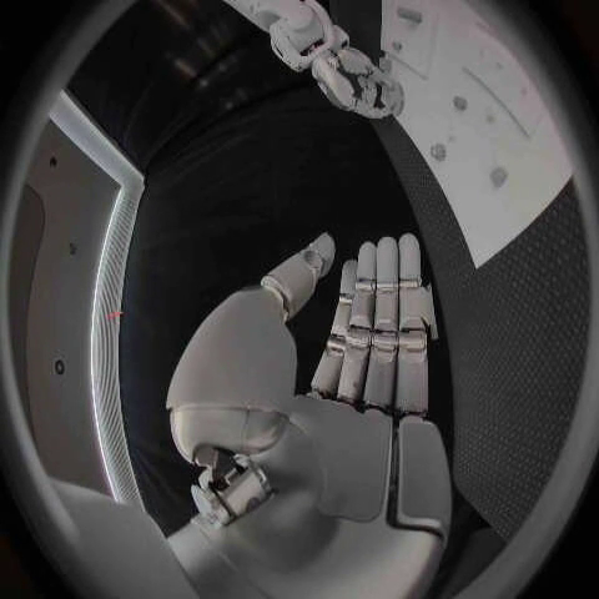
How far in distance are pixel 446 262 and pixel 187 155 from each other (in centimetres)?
165.7

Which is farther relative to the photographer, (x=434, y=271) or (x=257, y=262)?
(x=257, y=262)

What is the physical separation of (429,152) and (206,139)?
4.884 feet

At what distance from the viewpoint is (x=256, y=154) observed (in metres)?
0.846

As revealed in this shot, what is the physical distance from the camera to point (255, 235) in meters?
0.736

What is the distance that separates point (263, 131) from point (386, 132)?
0.885 meters

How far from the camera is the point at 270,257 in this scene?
2.292 feet

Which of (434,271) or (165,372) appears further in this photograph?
(165,372)

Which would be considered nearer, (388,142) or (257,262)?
(388,142)

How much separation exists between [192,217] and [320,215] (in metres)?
0.745

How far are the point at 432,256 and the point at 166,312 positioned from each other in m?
1.115

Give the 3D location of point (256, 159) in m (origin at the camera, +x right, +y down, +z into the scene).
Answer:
(-0.262, -0.646, 0.837)

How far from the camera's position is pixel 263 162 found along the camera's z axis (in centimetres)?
81.9

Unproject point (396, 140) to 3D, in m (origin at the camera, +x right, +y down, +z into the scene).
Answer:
(0.222, -0.301, 0.300)

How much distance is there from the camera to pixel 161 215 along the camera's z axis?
926 millimetres

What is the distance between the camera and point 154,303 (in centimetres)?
79.0

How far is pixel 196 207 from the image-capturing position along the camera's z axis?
85.5 cm

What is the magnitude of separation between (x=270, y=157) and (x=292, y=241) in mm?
477

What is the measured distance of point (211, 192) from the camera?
2.799 feet

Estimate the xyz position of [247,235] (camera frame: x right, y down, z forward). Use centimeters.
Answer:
(-25.1, -23.7, 74.4)

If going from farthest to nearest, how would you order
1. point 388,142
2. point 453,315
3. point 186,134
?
point 186,134 → point 388,142 → point 453,315

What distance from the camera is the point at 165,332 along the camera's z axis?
0.739m

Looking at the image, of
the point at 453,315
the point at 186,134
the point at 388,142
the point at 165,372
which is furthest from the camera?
the point at 186,134
